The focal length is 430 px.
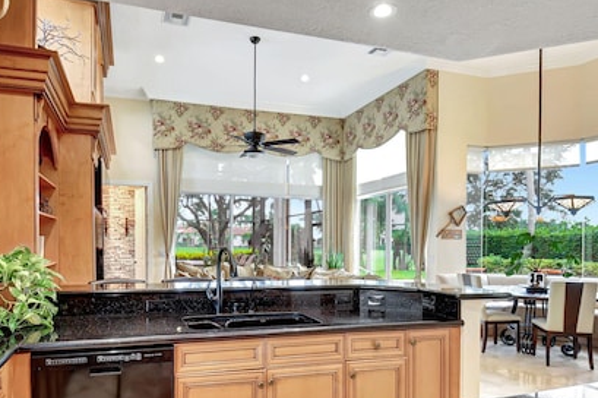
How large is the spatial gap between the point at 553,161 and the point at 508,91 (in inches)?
48.3

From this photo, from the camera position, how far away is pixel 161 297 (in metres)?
2.60

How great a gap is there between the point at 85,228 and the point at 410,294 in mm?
2559

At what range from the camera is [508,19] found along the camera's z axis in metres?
2.28

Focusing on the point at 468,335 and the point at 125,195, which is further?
the point at 125,195

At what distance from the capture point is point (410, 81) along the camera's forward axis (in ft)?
21.3

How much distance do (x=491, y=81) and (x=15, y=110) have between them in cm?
618

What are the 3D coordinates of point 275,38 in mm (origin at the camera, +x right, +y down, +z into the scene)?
(-302, -1844, 5168)

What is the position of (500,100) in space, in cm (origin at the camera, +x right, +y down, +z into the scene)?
(283, -137, 657)

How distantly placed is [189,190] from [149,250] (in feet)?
4.04

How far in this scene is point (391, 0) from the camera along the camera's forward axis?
2.07 m

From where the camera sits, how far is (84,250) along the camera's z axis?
3.32 metres

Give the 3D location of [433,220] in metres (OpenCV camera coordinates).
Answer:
(1.83, 0.32, 6.15)

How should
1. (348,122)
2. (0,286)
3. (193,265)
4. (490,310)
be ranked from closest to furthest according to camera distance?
(0,286) < (490,310) < (193,265) < (348,122)

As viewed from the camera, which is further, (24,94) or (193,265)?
(193,265)

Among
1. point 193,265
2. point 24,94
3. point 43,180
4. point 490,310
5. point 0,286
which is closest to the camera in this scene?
point 0,286

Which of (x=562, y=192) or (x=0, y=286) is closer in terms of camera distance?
(x=0, y=286)

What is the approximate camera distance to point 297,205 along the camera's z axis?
8289mm

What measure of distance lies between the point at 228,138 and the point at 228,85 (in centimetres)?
100

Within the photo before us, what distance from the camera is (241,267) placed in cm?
767

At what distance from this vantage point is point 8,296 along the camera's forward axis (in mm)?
1859

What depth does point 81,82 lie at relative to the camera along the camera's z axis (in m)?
3.54

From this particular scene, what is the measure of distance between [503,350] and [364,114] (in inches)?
167
